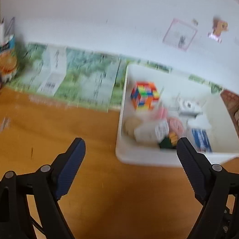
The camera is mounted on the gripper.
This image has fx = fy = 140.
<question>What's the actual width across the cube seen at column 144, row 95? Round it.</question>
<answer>Side to side, the width of the cube seen at column 144, row 95 is about 0.08 m.</answer>
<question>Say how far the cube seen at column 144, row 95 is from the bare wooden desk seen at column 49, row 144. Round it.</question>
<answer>The distance separating the cube seen at column 144, row 95 and the bare wooden desk seen at column 49, row 144 is roughly 0.25 m.</answer>
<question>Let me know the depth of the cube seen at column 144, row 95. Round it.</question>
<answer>The range from the camera to the cube seen at column 144, row 95 is 0.34 m.</answer>
